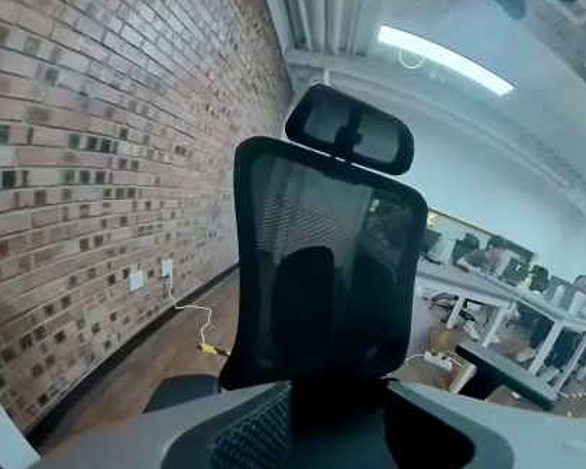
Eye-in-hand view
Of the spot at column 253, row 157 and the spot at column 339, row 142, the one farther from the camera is the spot at column 339, row 142.
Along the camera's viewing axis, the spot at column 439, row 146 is 2.49 meters out.
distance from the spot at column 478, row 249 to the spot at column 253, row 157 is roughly 2.87 meters
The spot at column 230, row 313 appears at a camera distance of 1.53 meters.
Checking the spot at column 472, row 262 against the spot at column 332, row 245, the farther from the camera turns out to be the spot at column 472, row 262.
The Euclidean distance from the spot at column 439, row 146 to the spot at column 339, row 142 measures 2.83 meters.
